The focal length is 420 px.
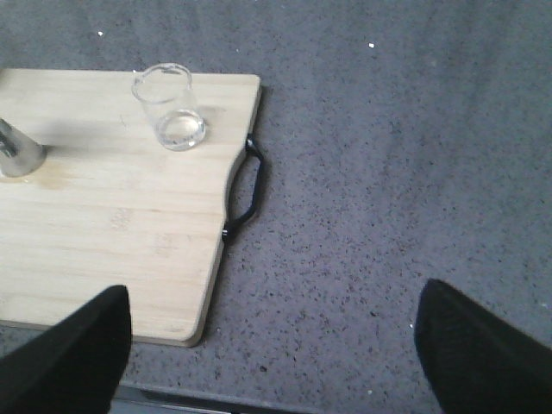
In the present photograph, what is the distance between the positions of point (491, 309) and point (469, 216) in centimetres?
7.7

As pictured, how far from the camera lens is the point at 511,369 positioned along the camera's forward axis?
77 mm

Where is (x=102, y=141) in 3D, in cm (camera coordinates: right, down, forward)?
(-16.5, -5.3, 39.6)

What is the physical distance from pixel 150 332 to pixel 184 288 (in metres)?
0.036

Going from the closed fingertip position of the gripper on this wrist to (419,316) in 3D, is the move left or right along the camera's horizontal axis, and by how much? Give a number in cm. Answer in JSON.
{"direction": "right", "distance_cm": 3.8}

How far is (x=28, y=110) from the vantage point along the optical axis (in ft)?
1.409

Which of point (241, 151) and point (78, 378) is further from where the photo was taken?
point (241, 151)

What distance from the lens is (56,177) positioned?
37.3cm

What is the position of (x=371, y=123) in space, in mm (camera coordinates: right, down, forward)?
(89, -72, 408)

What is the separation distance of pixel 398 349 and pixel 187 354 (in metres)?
0.142

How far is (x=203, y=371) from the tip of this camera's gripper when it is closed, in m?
0.191

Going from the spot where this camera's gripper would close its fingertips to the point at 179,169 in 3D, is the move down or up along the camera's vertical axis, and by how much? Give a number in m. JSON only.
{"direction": "up", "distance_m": 0.057}

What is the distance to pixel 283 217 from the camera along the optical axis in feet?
1.152

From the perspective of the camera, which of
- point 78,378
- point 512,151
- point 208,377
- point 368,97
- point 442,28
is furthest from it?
point 442,28

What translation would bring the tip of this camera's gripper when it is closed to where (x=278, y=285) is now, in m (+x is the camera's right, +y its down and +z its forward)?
(-0.001, 0.034, 0.198)

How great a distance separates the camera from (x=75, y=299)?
30.1cm

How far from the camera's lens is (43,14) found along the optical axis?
57.4cm

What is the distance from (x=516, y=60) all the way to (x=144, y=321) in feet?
1.433

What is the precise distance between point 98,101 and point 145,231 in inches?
6.97

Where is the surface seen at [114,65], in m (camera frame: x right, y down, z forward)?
(-0.192, -0.155, 0.495)

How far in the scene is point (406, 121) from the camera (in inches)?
15.97

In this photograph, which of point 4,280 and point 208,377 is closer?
point 208,377

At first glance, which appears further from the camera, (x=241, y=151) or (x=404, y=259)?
(x=241, y=151)

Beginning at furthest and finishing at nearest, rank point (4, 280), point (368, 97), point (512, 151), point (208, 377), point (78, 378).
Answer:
point (368, 97), point (512, 151), point (4, 280), point (208, 377), point (78, 378)

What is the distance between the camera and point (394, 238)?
332 millimetres

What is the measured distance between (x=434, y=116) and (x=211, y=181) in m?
0.221

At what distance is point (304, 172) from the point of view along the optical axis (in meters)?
0.378
